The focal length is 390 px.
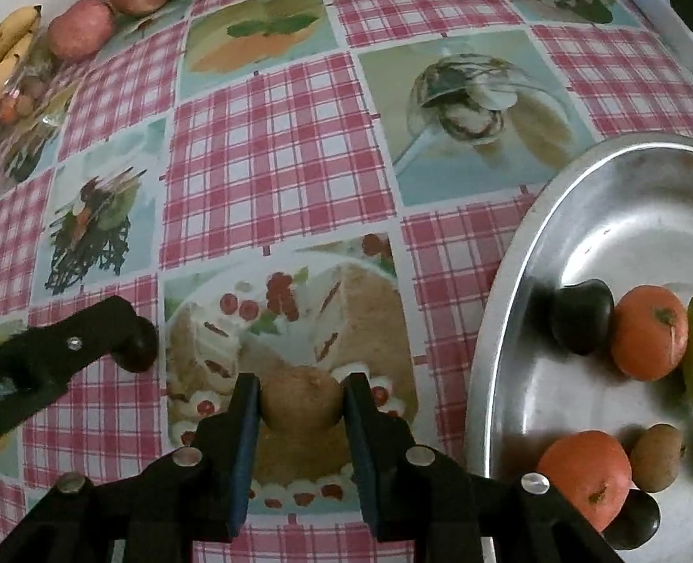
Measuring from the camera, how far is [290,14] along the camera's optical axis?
23.4 centimetres

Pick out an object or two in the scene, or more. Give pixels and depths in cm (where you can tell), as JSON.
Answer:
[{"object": "brown kiwi", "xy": [300, 397], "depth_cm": 11.0}, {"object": "white box", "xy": [676, 24]}, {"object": "small kiwi", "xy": [657, 457]}, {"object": "steel plate", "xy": [632, 193]}]

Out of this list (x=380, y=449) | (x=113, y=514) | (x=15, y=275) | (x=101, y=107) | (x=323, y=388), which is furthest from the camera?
(x=101, y=107)

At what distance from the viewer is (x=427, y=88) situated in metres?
0.189

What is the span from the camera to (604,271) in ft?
0.463

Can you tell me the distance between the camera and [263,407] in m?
0.111

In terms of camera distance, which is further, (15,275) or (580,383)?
(15,275)

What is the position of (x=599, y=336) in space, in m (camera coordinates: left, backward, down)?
(-0.094, -0.119, 0.019)

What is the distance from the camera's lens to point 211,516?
62mm

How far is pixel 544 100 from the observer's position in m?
0.175

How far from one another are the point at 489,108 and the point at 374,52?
79 mm

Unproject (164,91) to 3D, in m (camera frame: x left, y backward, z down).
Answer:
(0.128, -0.232, -0.140)

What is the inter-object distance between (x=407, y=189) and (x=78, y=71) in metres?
0.380

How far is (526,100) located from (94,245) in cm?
26.5

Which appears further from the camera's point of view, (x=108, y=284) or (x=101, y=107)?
(x=101, y=107)

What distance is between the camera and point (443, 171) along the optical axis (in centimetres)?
17.2

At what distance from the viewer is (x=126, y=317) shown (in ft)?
0.446

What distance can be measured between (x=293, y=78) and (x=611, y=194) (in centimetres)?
18.4
